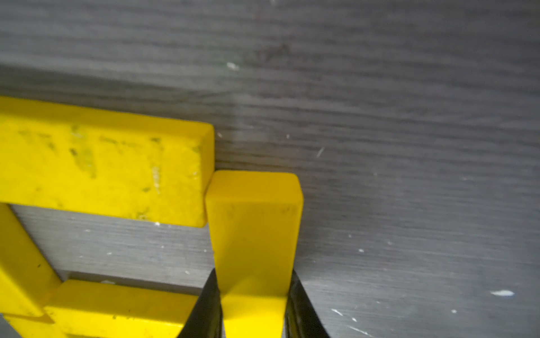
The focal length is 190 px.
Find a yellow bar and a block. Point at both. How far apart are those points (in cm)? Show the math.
Yellow bar: pixel (90, 161), depth ≈ 5.3 cm
Block: pixel (90, 309), depth ≈ 9.8 cm
Gap in the image plane ≈ 8.1 cm
Depth gap = 9.8 − 5.3 = 4.5 cm
Straight-line distance = √(gap in the image plane² + depth gap²) = √(8.1² + 4.5²) = 9.3 cm
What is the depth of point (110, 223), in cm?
8.4
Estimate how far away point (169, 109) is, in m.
0.06
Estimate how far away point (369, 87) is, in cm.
5.2
